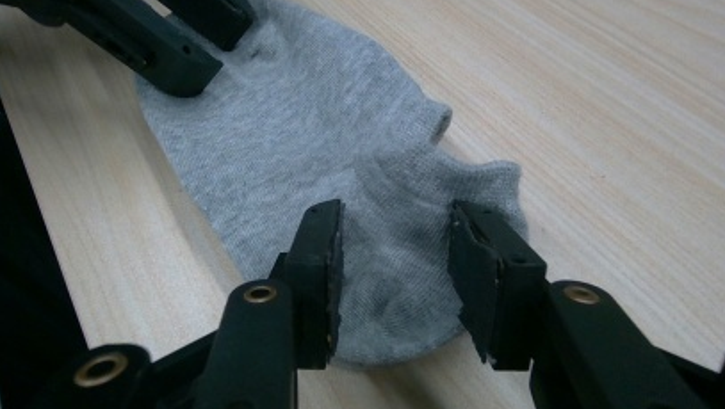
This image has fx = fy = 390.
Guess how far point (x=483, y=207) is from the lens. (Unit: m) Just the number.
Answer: 0.091
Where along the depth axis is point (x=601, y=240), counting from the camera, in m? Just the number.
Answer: 0.120
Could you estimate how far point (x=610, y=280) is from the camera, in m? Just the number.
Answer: 0.114
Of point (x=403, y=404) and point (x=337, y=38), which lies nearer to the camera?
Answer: point (x=403, y=404)
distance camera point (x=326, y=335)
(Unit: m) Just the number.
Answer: 0.068
